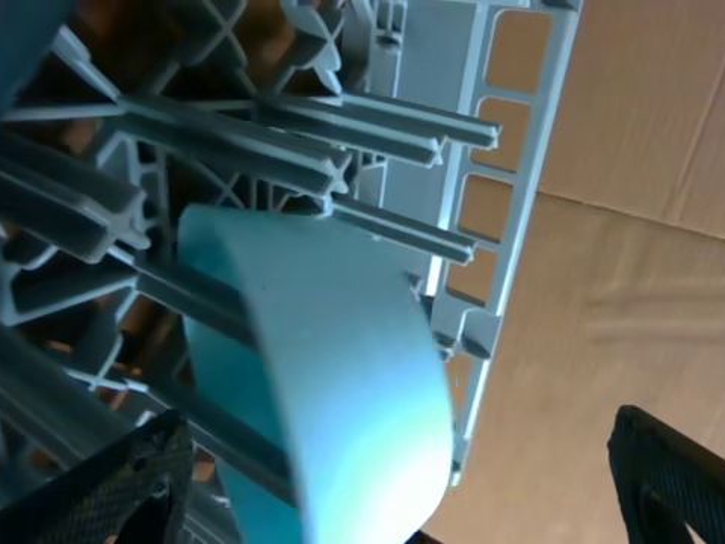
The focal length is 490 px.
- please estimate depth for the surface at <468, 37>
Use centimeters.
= 23.8
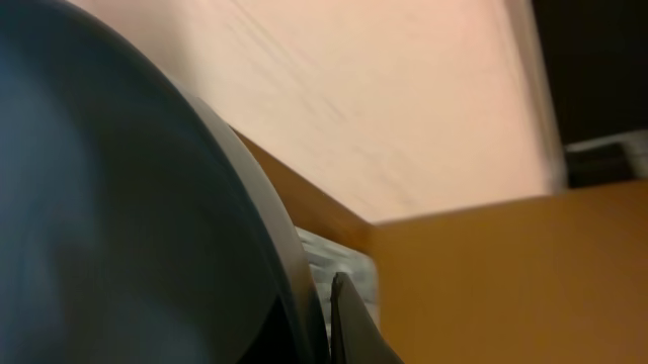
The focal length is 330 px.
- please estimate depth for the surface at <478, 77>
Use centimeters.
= 36.7
